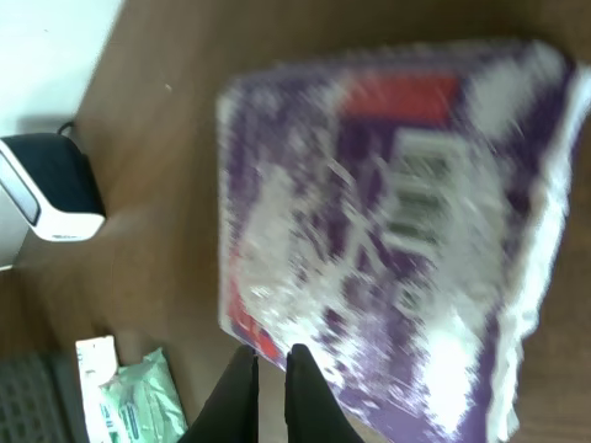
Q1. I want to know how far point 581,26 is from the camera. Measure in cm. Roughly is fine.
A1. 13

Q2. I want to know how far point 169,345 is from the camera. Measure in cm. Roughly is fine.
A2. 39

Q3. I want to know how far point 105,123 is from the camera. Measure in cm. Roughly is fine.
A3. 42

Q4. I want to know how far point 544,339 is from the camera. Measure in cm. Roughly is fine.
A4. 16

